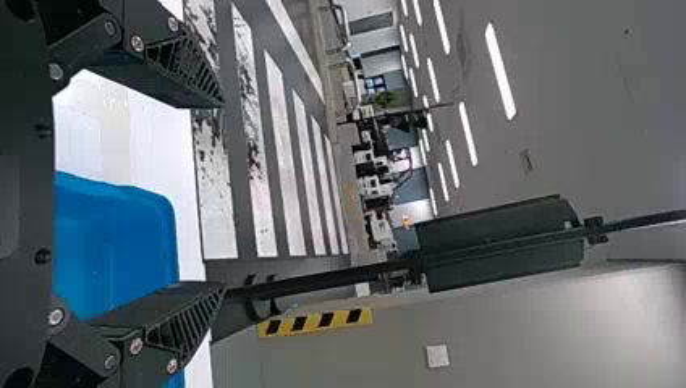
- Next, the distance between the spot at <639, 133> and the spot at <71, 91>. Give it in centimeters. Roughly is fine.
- 283 centimeters
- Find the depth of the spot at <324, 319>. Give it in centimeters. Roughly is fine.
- 231 centimeters
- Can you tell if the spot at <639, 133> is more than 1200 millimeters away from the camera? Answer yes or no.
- yes
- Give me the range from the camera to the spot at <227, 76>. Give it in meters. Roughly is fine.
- 2.71 meters
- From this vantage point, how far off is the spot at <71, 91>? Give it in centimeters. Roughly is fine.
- 43 centimeters
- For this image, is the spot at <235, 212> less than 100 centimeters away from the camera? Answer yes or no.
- no
